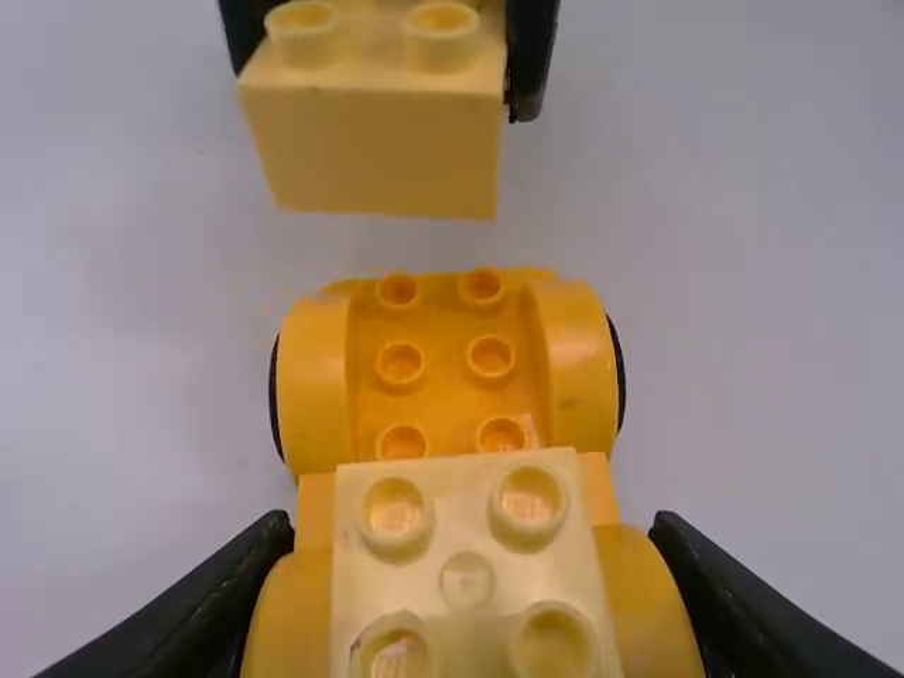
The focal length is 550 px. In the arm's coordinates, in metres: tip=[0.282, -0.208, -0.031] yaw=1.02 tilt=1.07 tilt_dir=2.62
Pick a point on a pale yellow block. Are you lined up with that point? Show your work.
Pale yellow block: pixel (468, 579)
Spot straight below the gripper: (467, 544)
Error right in the picture ≈ 0.002 m
Error up in the picture ≈ -0.011 m
Picture right, in the arm's axes = (cos(yaw), sin(yaw)) = (cos(1.02), sin(1.02)) = (0.523, 0.852)
Picture up, in the arm's axes = (-sin(yaw), cos(yaw)) = (-0.852, 0.523)
Move = error right × picture right + error up × picture up = 0.002 × (0.523, 0.852) + (-0.011) × (-0.852, 0.523) = (0.010, -0.004) m
Target = tip + move = (0.282, -0.208) + (0.010, -0.004) = (0.292, -0.212) m
Distance to move = √(0.010² + (-0.004)²) = 0.011 m
Lined up (within 0.02 m)? 0.011 < 0.02, so yes
